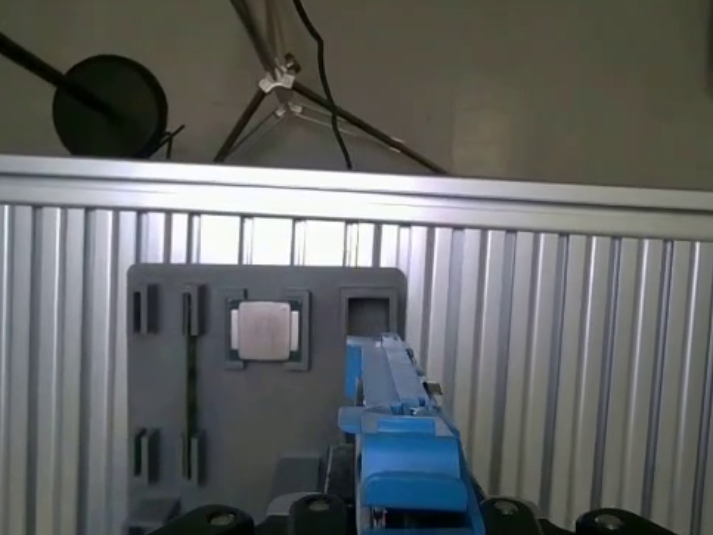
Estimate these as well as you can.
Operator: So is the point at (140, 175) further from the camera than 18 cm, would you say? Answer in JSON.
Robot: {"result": true}
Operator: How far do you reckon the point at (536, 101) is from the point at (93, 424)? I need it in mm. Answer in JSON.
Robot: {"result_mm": 1123}
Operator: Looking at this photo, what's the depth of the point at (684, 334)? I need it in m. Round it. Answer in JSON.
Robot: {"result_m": 0.45}
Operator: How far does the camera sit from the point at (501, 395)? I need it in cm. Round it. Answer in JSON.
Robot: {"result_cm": 45}
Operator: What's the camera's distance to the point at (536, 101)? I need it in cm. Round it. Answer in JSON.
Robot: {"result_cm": 127}
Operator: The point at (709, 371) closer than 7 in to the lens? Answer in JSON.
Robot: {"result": false}
